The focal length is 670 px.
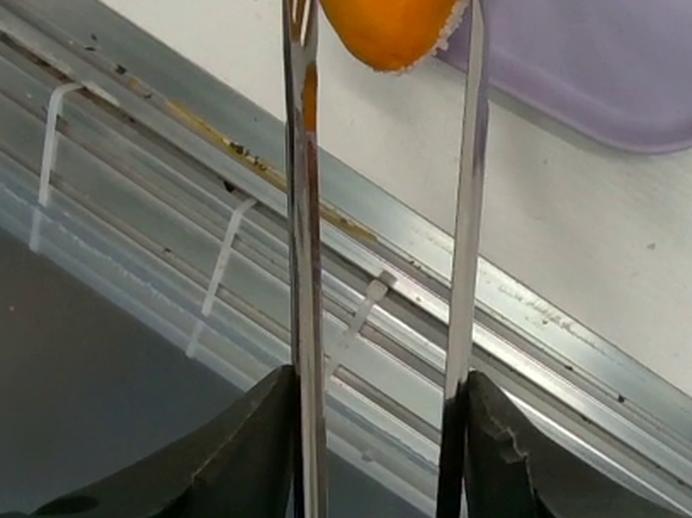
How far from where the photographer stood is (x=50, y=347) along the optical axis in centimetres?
39.7

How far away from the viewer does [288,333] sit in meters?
0.322

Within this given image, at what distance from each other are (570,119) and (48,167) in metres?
0.248

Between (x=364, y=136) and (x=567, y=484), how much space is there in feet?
0.649

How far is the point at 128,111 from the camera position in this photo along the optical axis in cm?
31.0

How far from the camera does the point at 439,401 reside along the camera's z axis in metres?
0.300

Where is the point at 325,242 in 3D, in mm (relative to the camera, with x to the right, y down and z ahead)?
(-8, -7, 294)

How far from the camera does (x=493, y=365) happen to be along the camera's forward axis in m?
0.282

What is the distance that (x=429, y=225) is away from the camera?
0.874 ft

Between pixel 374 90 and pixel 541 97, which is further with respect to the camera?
pixel 374 90

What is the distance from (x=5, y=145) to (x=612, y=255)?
28.9 cm

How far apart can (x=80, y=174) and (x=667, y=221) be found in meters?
0.264

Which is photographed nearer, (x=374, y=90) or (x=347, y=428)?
(x=374, y=90)

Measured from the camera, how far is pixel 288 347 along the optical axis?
0.324 metres

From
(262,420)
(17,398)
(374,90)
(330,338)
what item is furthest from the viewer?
(17,398)

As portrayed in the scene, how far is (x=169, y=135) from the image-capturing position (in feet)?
1.000

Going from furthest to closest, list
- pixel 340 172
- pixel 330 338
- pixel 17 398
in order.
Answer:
pixel 17 398, pixel 330 338, pixel 340 172

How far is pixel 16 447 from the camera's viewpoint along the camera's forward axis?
1.497 ft

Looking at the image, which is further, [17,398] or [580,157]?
[17,398]

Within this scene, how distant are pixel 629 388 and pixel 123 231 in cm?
24.6

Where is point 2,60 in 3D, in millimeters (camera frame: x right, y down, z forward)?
(-157, -91, 328)

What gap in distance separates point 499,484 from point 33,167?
32.1 centimetres

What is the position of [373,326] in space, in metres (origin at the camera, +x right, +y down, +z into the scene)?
(0.013, 0.031, 0.300)
